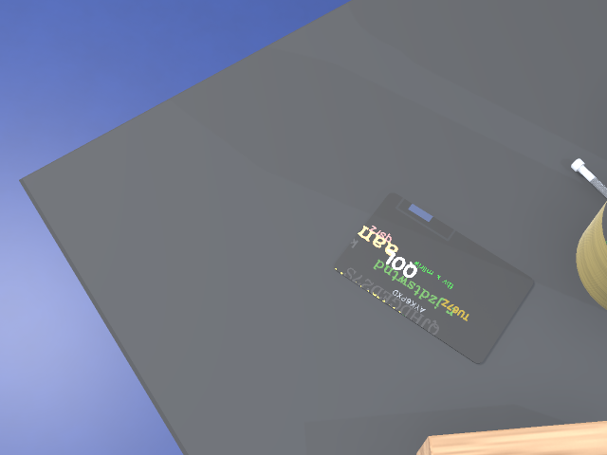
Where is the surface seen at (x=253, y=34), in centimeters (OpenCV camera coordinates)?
(-8.2, -32.0, 133.6)

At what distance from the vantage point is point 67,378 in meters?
1.087

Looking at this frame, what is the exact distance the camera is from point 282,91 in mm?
452

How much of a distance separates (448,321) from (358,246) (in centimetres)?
5.8

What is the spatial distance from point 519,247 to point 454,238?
0.033 m

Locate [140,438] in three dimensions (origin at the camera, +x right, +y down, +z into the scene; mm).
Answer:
(-212, 275, 1052)

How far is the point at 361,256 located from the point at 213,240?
76 mm

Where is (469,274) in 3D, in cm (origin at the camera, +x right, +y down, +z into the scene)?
(8.3, 2.3, 40.3)

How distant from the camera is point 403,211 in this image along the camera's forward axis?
0.418m

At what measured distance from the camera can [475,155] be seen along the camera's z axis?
433 mm

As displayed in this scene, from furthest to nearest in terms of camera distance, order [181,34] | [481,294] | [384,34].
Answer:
[181,34] → [384,34] → [481,294]

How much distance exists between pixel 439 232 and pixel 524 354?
0.073 metres

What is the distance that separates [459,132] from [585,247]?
0.094 m

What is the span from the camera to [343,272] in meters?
0.403

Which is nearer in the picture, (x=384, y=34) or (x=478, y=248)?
(x=478, y=248)

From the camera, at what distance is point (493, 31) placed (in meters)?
0.469

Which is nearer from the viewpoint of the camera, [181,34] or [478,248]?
[478,248]

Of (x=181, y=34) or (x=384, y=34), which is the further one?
(x=181, y=34)

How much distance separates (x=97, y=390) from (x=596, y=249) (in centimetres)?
84.0

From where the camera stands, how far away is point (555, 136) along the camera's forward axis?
0.439 metres

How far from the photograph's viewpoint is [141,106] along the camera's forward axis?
127.5 cm

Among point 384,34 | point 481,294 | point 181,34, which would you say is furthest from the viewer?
point 181,34

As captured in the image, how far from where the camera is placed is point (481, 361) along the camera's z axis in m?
0.384
